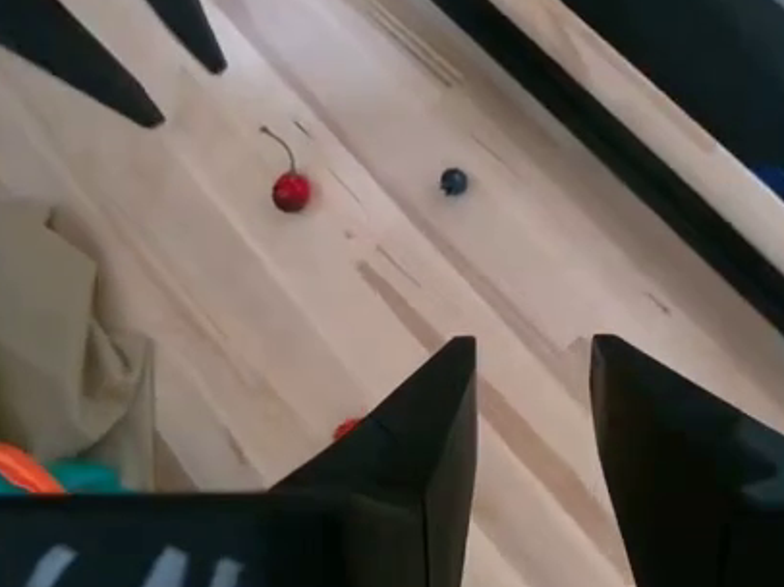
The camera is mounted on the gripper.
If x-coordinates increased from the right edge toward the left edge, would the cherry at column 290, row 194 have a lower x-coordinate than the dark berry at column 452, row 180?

no

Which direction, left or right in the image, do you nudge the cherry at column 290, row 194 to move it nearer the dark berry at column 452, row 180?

right

